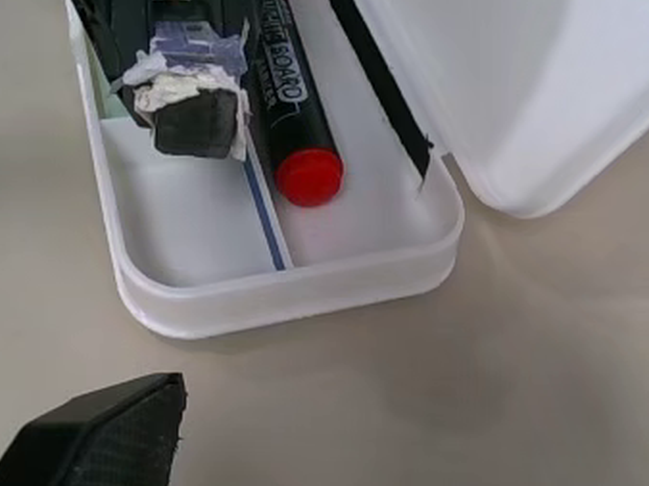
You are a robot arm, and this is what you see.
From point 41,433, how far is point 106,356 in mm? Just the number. 110
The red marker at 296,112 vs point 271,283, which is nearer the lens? point 271,283
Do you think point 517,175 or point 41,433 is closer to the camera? point 41,433
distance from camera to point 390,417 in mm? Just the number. 172
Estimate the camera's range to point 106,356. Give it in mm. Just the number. 181
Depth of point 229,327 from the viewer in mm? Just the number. 182
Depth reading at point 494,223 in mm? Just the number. 217
